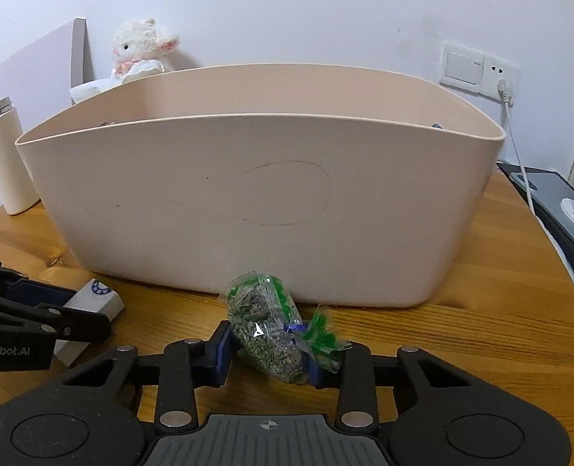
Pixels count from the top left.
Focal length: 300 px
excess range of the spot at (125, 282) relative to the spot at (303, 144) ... 91 mm
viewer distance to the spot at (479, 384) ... 62 mm
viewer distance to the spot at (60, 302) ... 163 mm
